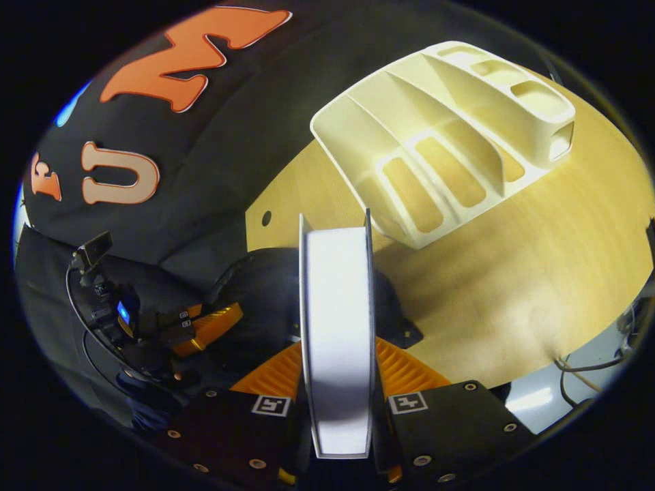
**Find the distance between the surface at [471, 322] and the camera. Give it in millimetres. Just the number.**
244

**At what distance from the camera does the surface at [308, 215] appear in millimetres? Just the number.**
551

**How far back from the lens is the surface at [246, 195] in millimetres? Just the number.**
753

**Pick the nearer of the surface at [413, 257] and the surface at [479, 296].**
surface at [479, 296]

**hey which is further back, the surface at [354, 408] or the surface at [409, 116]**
surface at [409, 116]

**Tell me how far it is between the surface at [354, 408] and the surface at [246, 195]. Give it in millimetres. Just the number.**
797

